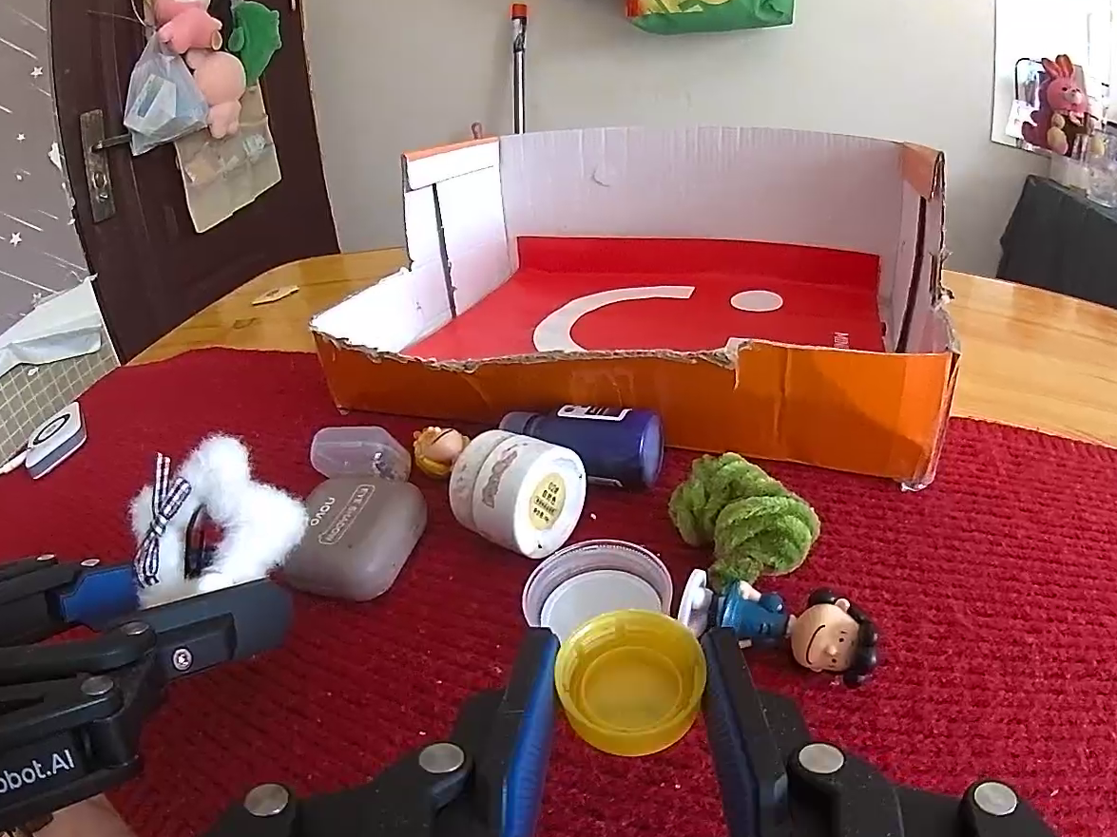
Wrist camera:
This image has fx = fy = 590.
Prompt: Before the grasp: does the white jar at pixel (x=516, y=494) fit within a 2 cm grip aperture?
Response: nope

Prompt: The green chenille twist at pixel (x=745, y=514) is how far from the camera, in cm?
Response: 15.6 cm

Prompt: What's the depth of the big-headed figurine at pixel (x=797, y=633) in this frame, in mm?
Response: 141 mm

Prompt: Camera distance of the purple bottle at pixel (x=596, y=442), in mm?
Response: 196 mm

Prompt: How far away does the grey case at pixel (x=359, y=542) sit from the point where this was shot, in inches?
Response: 6.7 in

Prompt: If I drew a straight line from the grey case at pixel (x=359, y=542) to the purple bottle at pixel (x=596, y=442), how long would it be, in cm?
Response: 8.5 cm

